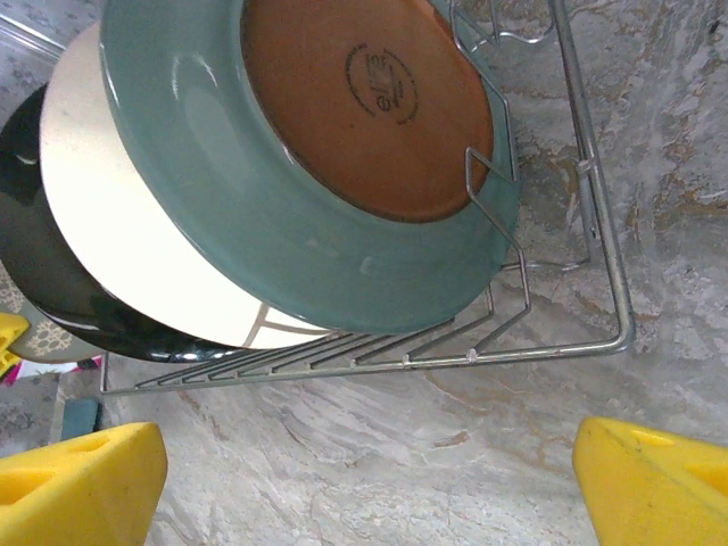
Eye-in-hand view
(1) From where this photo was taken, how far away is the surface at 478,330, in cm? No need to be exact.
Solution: 27 centimeters
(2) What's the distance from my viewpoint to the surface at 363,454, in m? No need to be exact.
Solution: 0.31 meters
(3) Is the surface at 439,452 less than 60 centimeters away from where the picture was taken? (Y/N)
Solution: Y
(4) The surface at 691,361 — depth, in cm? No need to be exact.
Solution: 21 centimeters
